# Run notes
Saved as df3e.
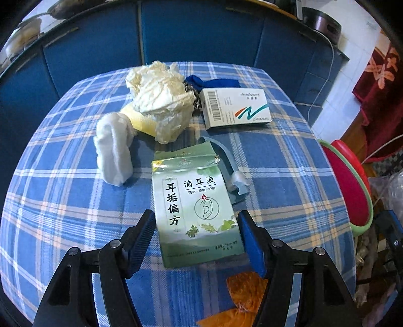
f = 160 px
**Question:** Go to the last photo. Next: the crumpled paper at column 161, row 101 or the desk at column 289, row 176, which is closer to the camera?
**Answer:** crumpled paper

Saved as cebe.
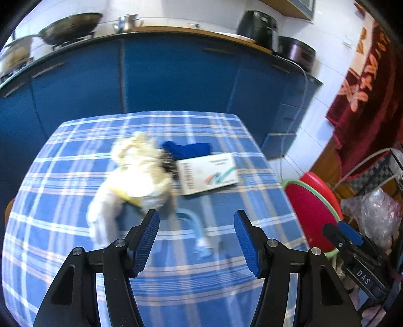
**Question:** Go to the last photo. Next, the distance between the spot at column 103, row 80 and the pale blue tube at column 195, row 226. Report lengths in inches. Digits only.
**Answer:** 21.6

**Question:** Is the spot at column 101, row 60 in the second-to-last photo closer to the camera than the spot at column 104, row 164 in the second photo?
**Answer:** no

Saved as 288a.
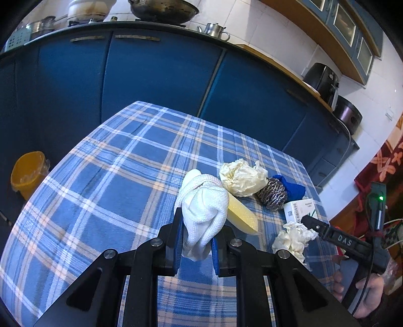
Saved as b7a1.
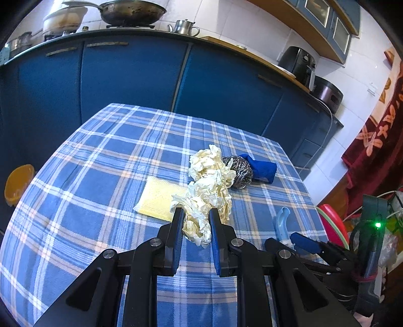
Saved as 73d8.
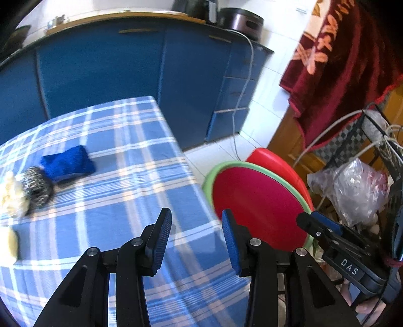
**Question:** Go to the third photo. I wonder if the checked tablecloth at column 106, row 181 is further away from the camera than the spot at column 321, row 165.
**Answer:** no

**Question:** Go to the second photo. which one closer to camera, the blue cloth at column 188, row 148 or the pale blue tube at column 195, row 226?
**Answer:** pale blue tube

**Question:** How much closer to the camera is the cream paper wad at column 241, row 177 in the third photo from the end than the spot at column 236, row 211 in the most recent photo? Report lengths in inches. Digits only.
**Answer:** 8.8

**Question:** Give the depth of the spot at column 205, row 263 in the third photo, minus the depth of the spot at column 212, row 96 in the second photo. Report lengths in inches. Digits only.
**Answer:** -19.0

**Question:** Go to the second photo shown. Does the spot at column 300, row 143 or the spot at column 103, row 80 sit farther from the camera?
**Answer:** spot at column 300, row 143

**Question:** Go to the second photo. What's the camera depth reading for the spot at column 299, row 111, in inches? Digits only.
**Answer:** 36.4

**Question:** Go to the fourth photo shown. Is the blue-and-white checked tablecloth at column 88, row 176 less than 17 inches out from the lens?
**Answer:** yes

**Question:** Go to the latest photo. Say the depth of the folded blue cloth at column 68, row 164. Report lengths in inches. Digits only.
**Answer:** 5.7

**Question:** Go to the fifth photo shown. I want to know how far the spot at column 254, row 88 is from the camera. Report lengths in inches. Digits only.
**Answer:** 38.7

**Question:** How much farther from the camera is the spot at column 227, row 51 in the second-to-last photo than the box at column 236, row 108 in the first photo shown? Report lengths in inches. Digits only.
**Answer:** 10.0

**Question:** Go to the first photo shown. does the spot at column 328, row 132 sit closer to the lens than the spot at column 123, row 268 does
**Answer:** no

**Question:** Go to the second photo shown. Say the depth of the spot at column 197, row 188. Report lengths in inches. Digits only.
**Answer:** 8.7

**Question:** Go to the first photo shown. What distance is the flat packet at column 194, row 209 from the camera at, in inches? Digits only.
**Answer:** 4.3

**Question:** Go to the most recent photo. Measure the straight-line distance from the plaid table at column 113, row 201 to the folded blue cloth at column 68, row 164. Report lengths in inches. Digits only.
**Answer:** 3.1

